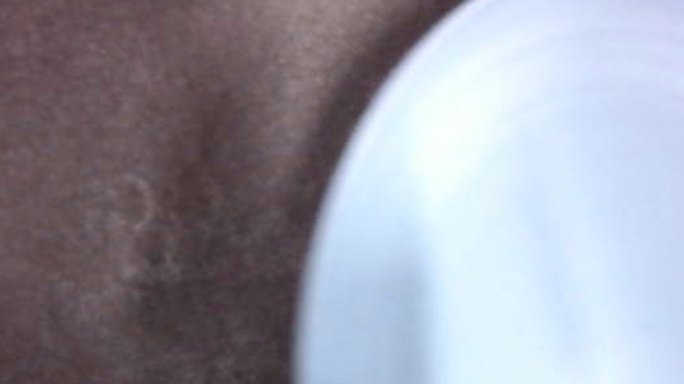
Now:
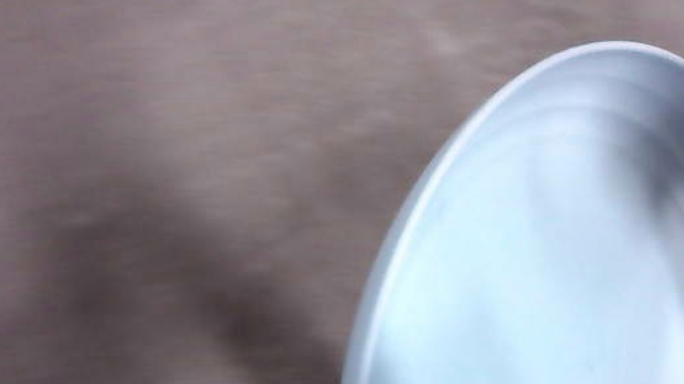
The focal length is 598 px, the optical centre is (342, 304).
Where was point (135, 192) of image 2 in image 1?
out of view
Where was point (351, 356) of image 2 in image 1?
moved
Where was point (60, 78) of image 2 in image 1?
out of view
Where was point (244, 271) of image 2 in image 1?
out of view
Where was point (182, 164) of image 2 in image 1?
out of view
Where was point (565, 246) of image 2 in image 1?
out of view
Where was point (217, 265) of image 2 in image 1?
out of view
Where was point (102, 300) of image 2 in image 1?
out of view
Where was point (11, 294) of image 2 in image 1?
out of view
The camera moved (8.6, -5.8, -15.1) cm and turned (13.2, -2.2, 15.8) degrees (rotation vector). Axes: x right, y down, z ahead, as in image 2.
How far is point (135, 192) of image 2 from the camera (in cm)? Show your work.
Match in image 1: out of view, so can't triangulate
Estimated depth ≈ 34.4 cm
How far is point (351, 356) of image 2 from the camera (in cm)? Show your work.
Match in image 1: it moved, so can't triangulate
Estimated depth ≈ 12.1 cm
